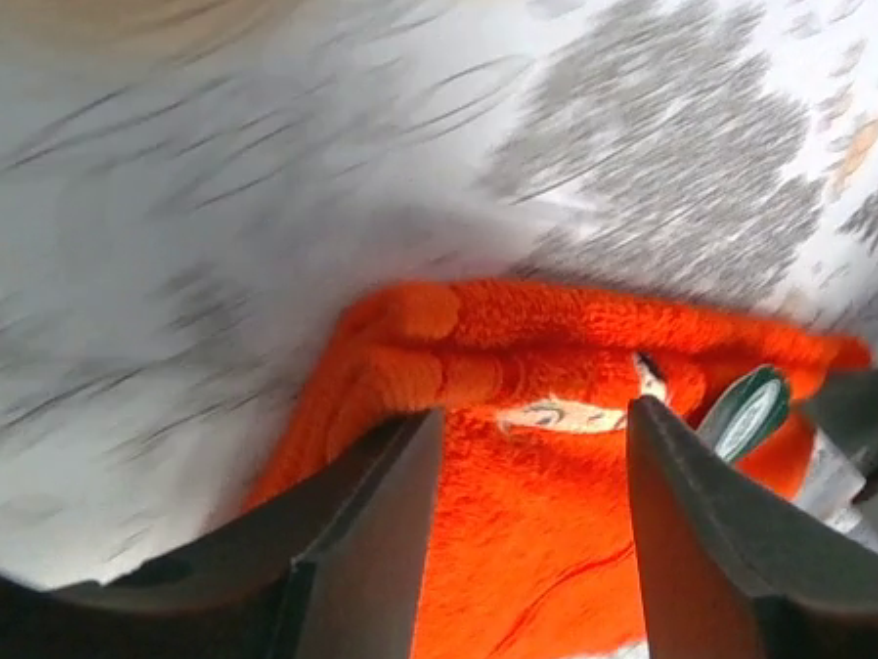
The orange towel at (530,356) lies roughly 1 cm from the fingertips.
